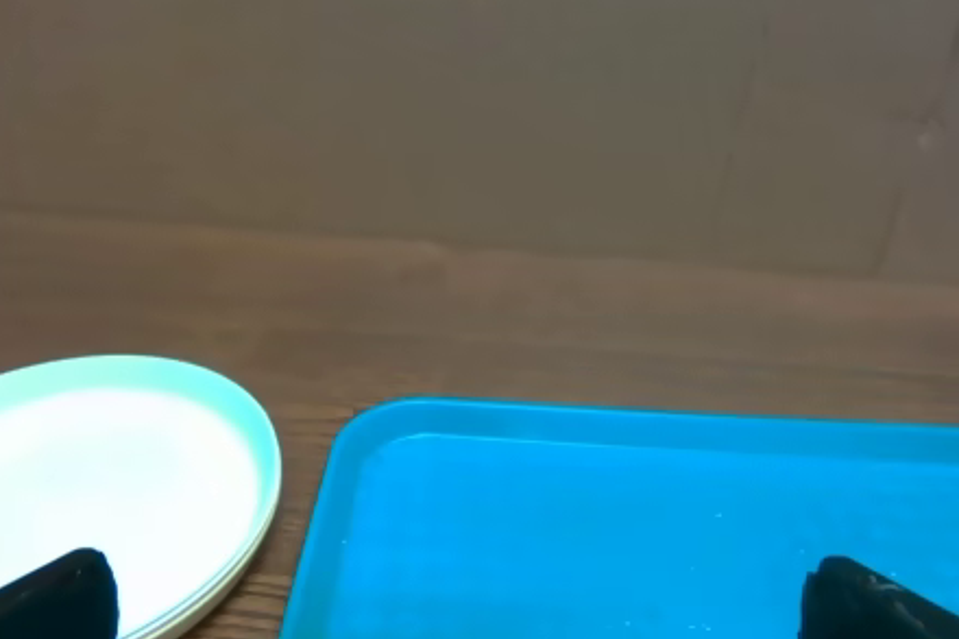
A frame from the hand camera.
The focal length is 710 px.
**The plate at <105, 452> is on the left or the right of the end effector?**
left

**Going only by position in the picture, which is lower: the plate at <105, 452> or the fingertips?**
the fingertips

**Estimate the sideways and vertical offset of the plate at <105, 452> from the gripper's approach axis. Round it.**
left by 0.18 metres; down by 0.13 metres

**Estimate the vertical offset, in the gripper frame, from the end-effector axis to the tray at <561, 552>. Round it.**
down by 0.15 metres

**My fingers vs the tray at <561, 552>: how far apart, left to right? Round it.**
right by 0.04 metres

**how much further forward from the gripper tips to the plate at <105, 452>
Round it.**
~0.22 metres

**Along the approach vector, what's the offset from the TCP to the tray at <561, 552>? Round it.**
~0.17 metres

